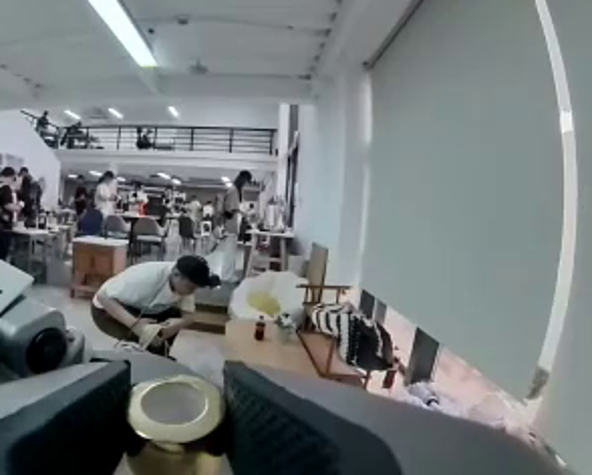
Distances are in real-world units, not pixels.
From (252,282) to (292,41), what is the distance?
2626 mm

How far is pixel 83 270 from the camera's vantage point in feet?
10.434

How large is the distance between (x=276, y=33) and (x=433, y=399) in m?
3.010

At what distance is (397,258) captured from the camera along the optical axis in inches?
82.99

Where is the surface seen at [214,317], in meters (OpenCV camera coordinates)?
(-0.858, 0.896, 3.274)

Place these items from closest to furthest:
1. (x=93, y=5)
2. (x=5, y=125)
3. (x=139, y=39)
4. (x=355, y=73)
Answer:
1. (x=93, y=5)
2. (x=139, y=39)
3. (x=355, y=73)
4. (x=5, y=125)

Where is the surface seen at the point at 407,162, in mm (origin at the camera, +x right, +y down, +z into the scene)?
(731, -465, 2022)

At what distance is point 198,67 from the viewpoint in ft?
8.059

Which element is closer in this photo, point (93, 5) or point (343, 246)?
point (93, 5)

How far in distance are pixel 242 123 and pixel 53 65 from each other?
10.168 feet

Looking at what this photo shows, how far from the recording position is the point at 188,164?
4753 mm

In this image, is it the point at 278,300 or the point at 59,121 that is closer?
the point at 278,300

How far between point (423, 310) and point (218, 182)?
13.776ft

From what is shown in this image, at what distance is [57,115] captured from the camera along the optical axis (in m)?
3.796

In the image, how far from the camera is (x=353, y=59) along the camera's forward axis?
101.62 inches

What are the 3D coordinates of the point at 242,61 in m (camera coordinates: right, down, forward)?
(-0.488, -1.986, 3.130)

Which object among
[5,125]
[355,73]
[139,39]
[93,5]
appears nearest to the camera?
[93,5]

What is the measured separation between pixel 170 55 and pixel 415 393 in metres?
3.608

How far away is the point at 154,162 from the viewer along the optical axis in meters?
4.587

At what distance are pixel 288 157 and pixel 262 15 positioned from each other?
2.752 meters

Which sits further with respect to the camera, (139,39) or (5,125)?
(5,125)

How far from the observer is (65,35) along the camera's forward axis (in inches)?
81.08

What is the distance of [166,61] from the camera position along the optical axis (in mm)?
2943
